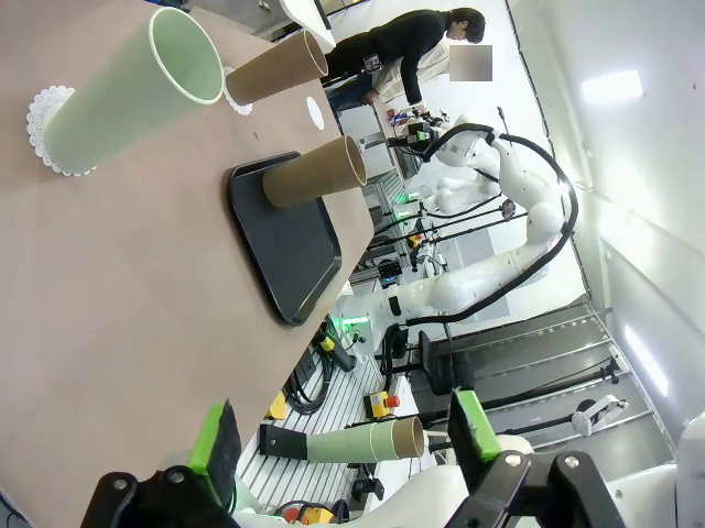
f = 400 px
Find the depth of pixel (166,211). (Unit: m)
Answer:
0.414 metres, roughly.
Depth estimate for pixel (125,89), please. (Unit: m)
Answer:
About 0.227 metres from the camera.
Let me check the distance from pixel (68,465) to pixel (632,223). (Unit: m)
Answer:
3.619 metres
Tell me the distance from the viewpoint to pixel (632,223). (Unit: m)
Answer:
Looks like 2.746 metres.
Depth difference? pixel (496,341) vs. pixel (61,98). (Unit: m)
Answer:
About 3.703 metres further away.
Is pixel (163,504) nearer than 0.046 metres to the camera or not? Write 1 for yes and 0 for no.
Answer:
0
Depth estimate for pixel (68,465), please. (Unit: m)
Answer:
I'd estimate 0.223 metres.
